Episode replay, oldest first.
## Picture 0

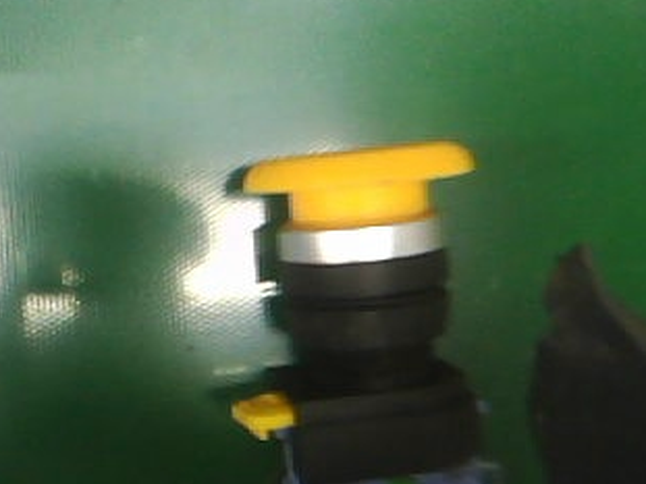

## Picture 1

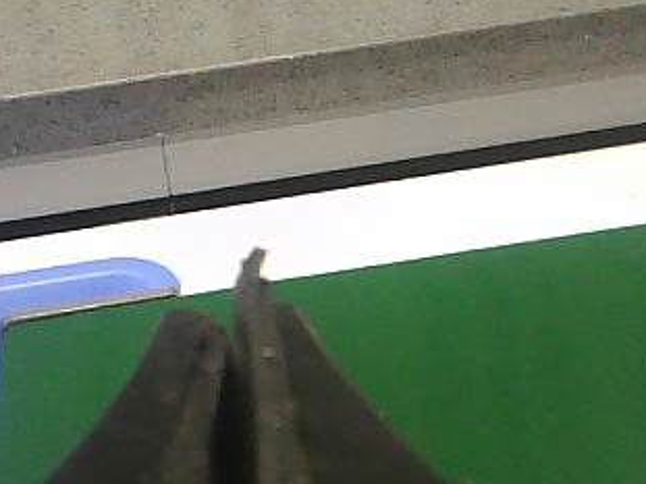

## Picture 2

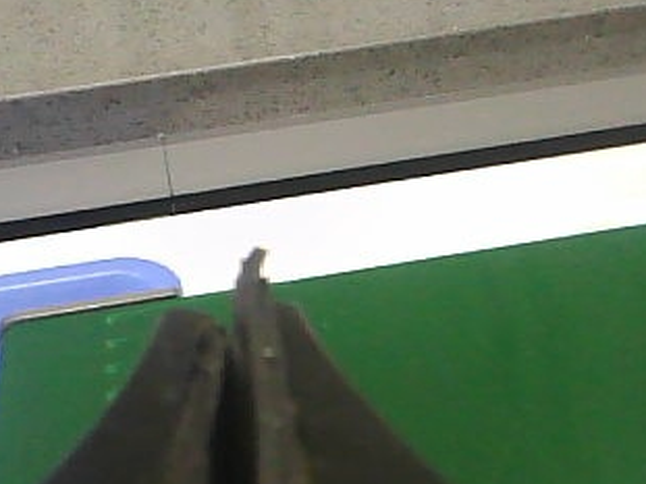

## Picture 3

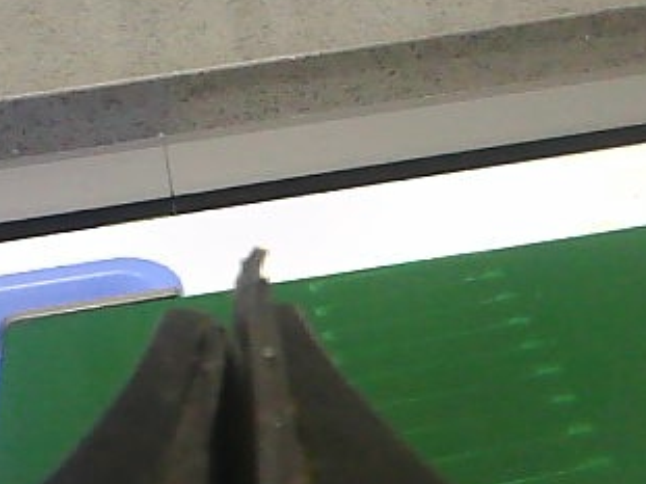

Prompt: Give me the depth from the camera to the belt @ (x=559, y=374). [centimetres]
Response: 38.5 centimetres

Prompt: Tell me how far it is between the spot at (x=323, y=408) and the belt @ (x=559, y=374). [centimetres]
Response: 31.1 centimetres

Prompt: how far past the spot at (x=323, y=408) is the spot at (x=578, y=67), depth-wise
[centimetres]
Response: 52.1 centimetres

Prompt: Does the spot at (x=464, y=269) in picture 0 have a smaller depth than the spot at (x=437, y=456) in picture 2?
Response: yes

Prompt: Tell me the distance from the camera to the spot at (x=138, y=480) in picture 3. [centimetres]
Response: 7.4 centimetres

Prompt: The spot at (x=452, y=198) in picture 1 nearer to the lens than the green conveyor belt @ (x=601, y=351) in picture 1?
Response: no

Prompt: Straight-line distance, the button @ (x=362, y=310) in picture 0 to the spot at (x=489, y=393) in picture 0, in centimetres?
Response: 3.6 centimetres

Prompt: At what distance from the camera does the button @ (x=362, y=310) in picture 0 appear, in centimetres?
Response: 16.2 centimetres

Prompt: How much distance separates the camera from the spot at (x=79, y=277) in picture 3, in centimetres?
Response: 50.8 centimetres

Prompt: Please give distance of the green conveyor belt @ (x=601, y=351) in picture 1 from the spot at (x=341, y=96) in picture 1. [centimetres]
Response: 25.2 centimetres

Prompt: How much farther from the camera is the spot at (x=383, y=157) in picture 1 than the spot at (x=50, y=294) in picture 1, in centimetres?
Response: 11.7 centimetres

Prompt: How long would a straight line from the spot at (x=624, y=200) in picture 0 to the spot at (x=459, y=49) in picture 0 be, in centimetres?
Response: 4.0 centimetres

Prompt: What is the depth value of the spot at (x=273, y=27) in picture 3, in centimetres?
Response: 60.9 centimetres

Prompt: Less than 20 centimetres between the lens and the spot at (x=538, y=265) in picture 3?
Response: no

